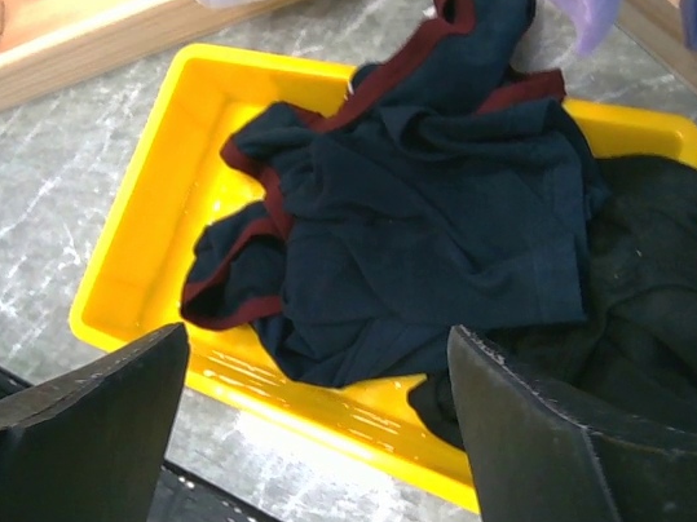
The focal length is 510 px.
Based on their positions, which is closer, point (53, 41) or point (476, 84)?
point (476, 84)

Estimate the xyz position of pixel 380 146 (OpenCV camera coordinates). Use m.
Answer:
(0.021, -0.076, 0.339)

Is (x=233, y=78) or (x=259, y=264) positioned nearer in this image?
(x=259, y=264)

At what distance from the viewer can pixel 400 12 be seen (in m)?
0.43

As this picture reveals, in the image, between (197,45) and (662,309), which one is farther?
(197,45)

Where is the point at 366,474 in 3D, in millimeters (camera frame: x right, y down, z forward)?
(13, 149, 348)

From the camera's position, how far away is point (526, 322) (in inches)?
11.37

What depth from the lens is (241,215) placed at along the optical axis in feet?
1.27

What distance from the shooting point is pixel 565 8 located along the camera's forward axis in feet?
0.80

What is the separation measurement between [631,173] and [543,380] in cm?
23.7

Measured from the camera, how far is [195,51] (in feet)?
1.31

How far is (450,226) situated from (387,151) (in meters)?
0.07

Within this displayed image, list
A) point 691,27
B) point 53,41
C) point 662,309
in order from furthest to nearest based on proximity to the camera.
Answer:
1. point 53,41
2. point 691,27
3. point 662,309

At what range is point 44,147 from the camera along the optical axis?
1.667 ft

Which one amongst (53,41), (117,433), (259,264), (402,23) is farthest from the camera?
(53,41)

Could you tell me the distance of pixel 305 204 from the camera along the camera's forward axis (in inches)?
13.35

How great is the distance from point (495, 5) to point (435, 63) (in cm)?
7.2

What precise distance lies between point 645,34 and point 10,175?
0.58 m

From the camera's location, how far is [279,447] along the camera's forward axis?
14.54 inches

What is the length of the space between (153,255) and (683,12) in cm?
39.0

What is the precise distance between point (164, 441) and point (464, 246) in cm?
22.6

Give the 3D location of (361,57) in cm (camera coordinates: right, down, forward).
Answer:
(1.1, -17.1, 43.2)

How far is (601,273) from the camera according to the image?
0.915 feet
